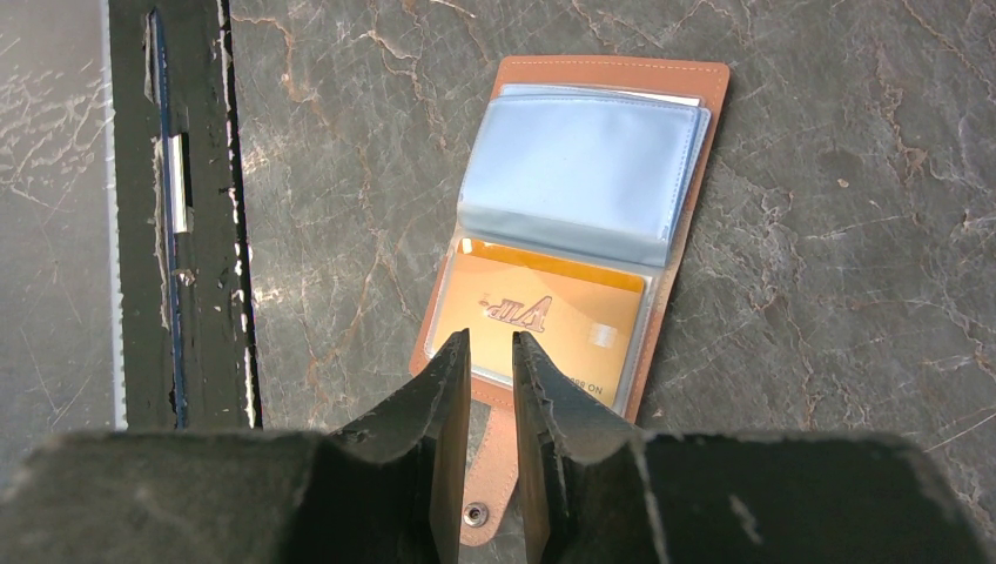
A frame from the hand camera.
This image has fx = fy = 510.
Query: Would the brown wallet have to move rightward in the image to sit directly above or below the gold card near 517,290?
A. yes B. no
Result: B
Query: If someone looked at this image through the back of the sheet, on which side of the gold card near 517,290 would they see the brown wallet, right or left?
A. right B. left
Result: B
